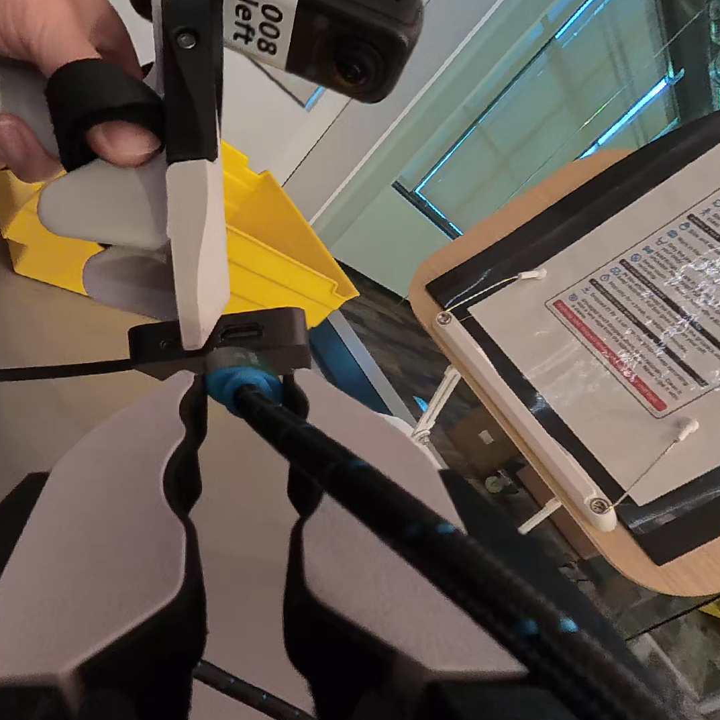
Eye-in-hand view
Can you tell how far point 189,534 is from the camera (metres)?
Somewhere near 0.077 m.
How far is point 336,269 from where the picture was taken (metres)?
I'd say 0.529 m.
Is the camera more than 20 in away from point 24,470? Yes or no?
No
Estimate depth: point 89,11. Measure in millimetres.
Roughly 186 mm from the viewpoint.
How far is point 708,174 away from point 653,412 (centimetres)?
Looks like 20.5 cm.
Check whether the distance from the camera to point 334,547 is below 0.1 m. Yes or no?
Yes
